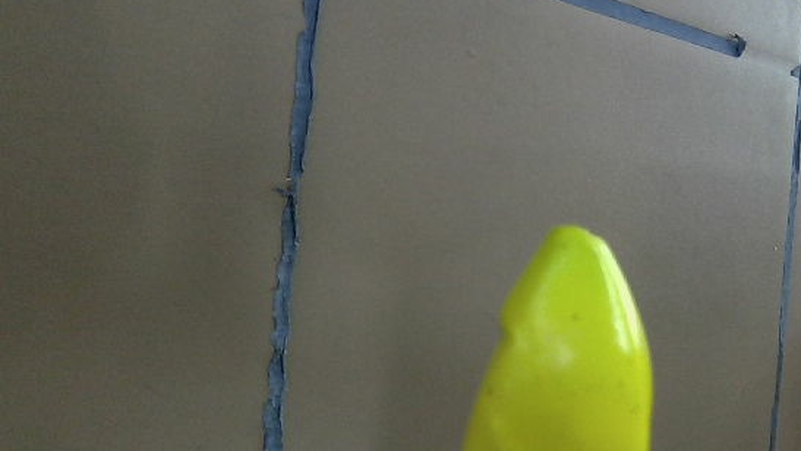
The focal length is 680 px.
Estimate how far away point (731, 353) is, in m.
0.466
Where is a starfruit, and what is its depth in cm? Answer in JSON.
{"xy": [558, 440], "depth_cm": 11.3}
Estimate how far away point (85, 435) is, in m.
0.223
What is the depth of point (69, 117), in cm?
21.6
